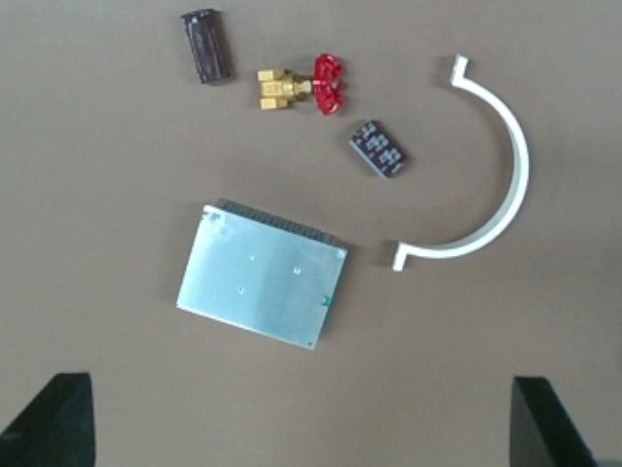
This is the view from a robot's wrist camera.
Q: Which border of the image, right or left, is nearer to the white curved bracket?
A: right
Q: If you rotated the image a half turn, which side of the red valve would the white curved bracket be on, left or right?
A: left
